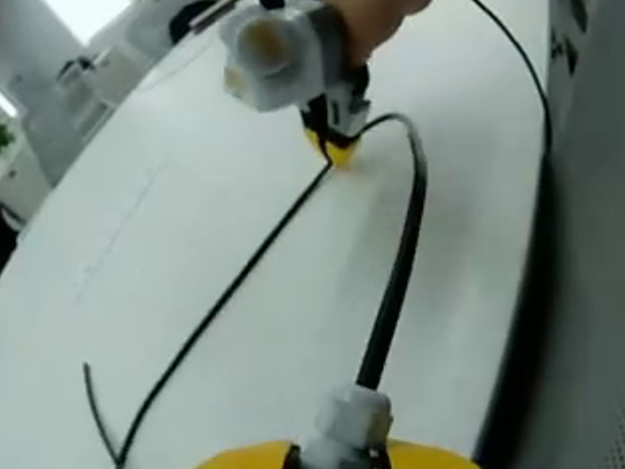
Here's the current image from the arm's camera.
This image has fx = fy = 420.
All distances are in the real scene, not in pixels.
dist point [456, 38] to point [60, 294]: 70.5 cm
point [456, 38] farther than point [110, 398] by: 7.7 cm
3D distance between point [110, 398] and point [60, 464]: 12.0 cm
